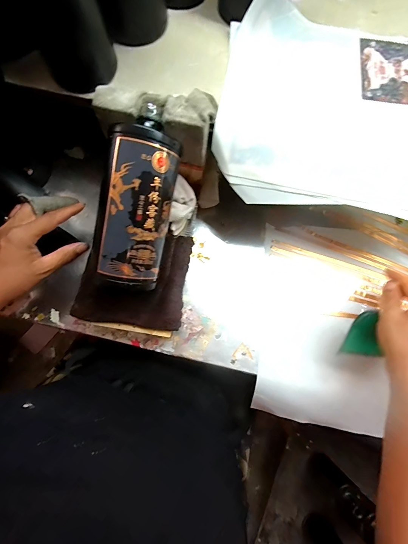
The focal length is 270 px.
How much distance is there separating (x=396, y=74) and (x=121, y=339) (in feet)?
1.603

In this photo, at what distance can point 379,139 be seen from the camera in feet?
1.044

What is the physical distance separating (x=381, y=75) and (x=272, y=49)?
0.138 meters

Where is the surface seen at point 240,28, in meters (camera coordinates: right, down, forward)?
(0.043, -0.290, 0.317)

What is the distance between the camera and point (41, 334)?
3.038 ft

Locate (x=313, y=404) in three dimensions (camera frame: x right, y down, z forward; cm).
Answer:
(15.2, 18.5, 37.1)

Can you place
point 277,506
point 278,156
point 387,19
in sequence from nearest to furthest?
point 278,156 → point 387,19 → point 277,506

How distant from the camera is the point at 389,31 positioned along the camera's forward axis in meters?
0.344

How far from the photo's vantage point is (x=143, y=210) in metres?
0.271

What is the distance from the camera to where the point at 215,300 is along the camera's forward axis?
392mm

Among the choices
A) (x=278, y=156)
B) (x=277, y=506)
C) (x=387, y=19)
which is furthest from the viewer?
(x=277, y=506)

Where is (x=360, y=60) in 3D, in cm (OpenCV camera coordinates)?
(19.5, -26.4, 33.3)

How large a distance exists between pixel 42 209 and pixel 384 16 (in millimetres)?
506

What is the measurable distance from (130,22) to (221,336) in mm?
400

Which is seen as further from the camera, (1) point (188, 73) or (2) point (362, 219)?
(2) point (362, 219)

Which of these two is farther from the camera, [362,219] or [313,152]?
[362,219]

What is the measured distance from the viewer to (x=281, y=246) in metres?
0.421

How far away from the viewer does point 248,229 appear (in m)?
0.425

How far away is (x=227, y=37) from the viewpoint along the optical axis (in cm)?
33.4

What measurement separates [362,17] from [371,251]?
1.023 ft

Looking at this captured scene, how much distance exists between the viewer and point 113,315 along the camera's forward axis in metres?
0.337

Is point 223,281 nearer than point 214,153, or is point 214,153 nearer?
point 214,153

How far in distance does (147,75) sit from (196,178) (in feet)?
0.433
